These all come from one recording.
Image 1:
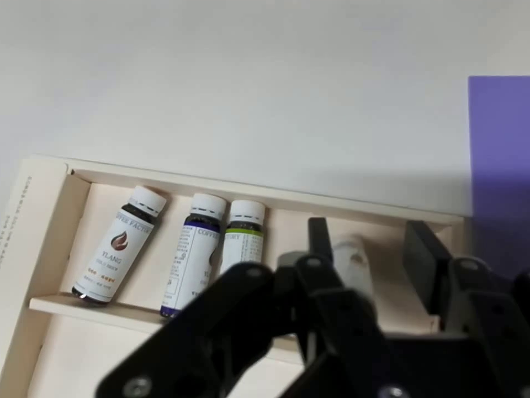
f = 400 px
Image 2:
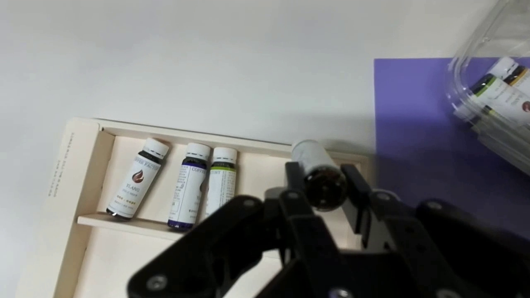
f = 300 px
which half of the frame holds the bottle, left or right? left
